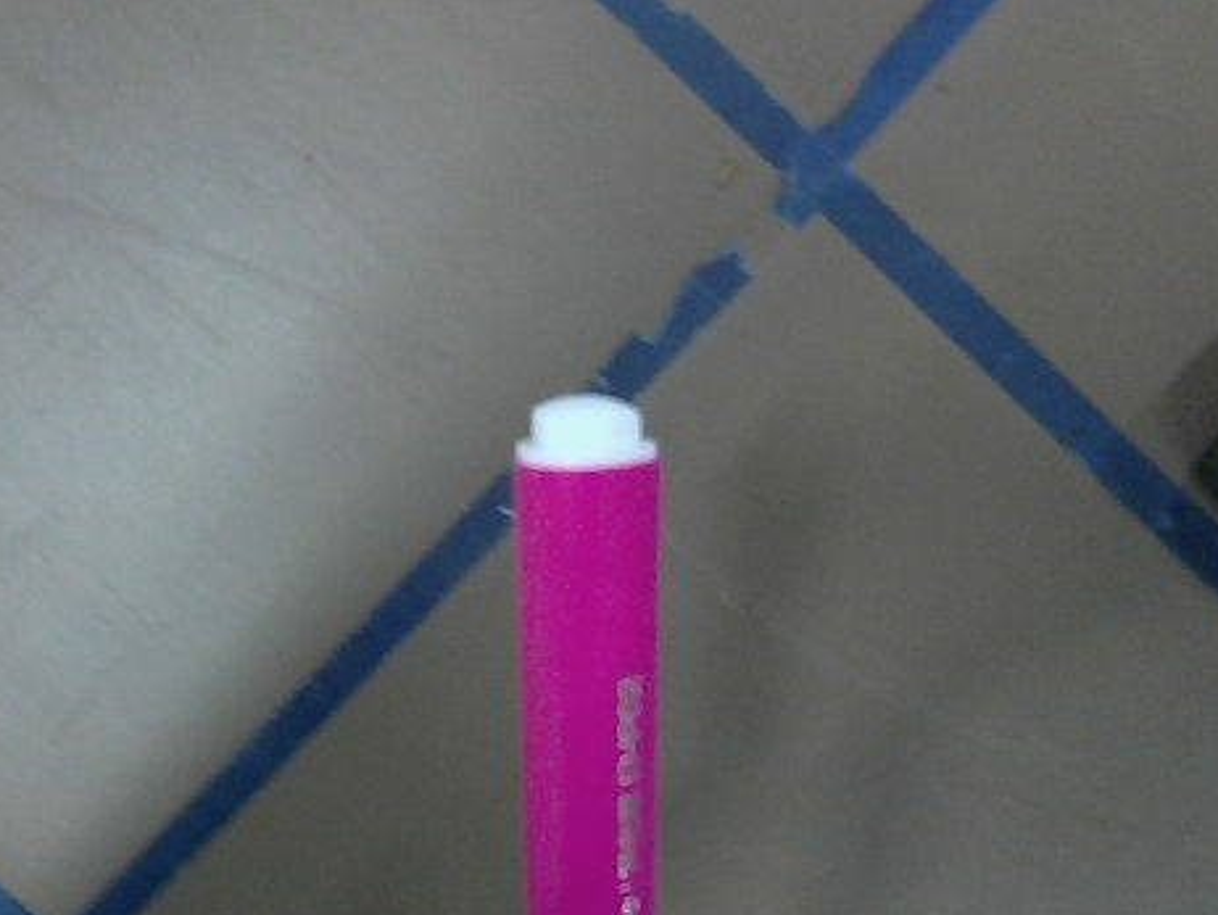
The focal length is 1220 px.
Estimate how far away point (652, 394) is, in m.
0.253
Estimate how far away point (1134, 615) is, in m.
0.257
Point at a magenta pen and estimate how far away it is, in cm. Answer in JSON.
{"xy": [586, 468], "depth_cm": 13.1}
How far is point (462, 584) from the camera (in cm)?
26.3
